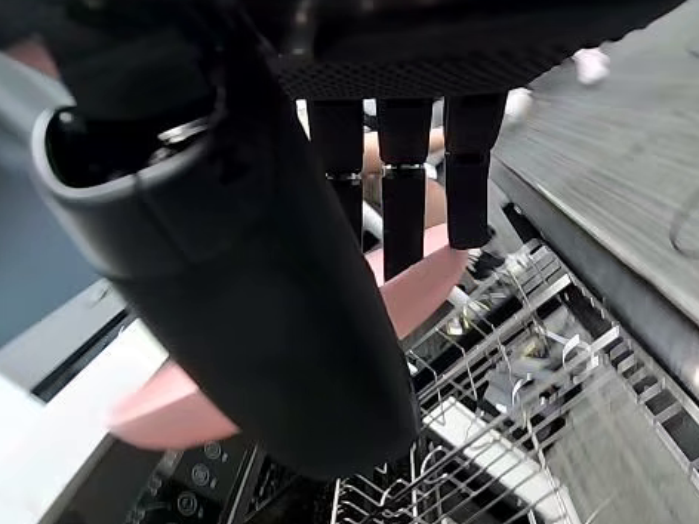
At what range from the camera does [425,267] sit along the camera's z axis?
0.602 ft

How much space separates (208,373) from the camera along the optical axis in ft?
0.219

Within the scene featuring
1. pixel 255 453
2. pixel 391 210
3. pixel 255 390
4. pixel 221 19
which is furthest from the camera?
pixel 255 453

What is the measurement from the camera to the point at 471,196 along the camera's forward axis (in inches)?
6.00

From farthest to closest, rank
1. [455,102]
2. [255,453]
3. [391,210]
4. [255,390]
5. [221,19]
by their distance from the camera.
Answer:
[255,453]
[391,210]
[455,102]
[255,390]
[221,19]

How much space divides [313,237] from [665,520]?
33.39 inches

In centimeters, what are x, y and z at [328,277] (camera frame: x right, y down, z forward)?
(-0.3, 0.2, 6.3)

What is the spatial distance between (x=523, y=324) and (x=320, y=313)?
435 mm

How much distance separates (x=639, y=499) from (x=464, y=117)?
822 millimetres

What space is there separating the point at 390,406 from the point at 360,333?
0.019m

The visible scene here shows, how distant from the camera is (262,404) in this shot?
0.071 metres

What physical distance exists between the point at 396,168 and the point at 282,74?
3.43 inches

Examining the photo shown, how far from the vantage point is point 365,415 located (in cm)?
7.8

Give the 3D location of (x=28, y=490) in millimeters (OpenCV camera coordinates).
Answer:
(-195, 139, 293)

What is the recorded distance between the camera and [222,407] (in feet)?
0.236

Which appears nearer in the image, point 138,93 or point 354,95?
point 138,93

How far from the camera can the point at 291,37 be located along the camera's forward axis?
0.053 m

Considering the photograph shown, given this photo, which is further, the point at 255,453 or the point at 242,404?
the point at 255,453

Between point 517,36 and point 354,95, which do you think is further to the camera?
point 354,95

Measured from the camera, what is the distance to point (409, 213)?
16.6 centimetres

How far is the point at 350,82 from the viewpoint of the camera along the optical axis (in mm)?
79

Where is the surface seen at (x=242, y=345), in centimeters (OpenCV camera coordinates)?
(-1.5, 1.2, 6.4)
